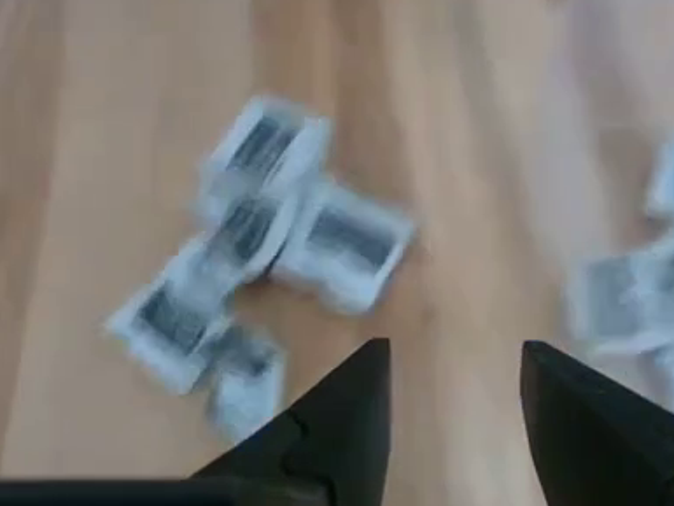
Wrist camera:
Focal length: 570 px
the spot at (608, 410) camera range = 71mm
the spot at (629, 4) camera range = 331mm
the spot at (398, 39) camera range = 317mm
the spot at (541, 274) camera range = 252mm
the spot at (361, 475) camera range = 73mm
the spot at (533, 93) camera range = 300mm
